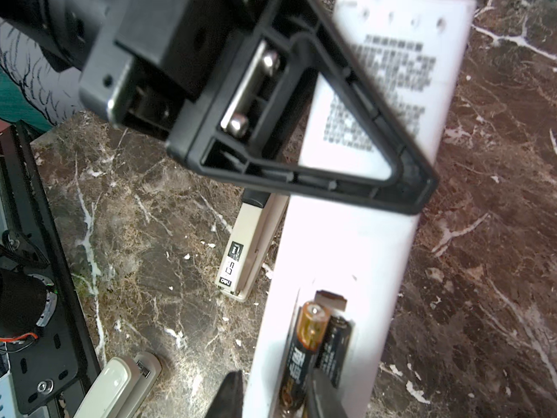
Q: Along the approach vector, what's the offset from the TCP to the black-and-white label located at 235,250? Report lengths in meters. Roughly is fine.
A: 0.18 meters
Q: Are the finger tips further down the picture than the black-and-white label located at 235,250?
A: yes
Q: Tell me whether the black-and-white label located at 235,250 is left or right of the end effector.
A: left
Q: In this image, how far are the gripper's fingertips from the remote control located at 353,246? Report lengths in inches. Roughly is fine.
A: 2 inches
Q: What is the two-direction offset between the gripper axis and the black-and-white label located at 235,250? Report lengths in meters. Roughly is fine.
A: 0.03 meters to the left; 0.06 meters down
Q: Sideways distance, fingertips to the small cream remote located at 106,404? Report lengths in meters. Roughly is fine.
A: 0.14 meters to the left
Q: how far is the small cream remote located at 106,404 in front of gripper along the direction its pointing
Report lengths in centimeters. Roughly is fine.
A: 9 centimeters
